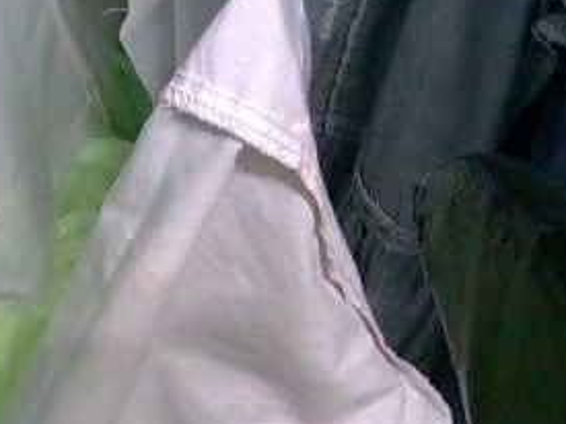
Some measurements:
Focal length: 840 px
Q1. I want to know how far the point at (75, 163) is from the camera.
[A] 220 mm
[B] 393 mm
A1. B

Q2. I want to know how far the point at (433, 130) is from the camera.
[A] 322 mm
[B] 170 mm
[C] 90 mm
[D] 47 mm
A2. A

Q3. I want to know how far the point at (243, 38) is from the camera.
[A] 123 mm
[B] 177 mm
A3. B

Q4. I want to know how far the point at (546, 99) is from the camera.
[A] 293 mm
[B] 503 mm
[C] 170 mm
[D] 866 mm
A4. A

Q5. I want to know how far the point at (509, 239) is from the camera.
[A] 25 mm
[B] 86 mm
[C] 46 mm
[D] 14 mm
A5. B

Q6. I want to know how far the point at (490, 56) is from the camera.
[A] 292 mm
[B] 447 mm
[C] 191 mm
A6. A

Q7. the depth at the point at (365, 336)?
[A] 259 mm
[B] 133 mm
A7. A

